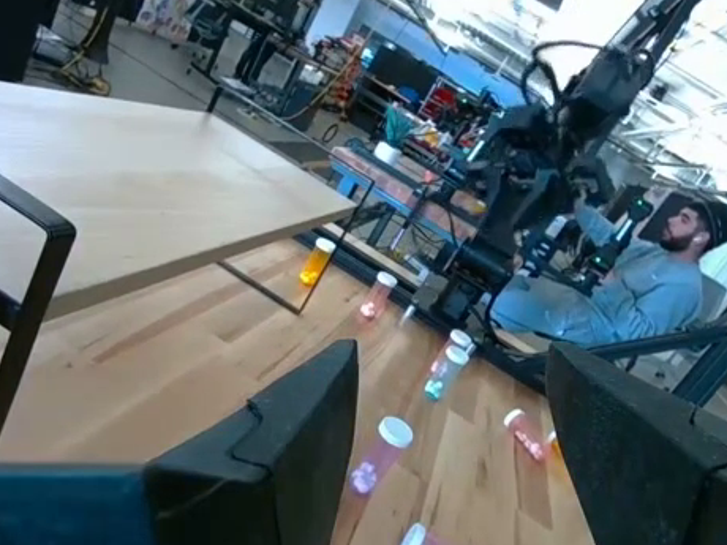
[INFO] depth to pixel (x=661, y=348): 67.6 centimeters
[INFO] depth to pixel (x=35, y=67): 343.7 centimeters
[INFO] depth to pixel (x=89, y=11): 404.9 centimeters
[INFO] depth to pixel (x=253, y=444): 6.4 centimeters
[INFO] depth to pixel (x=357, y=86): 467.0 centimeters
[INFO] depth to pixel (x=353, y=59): 462.8 centimeters
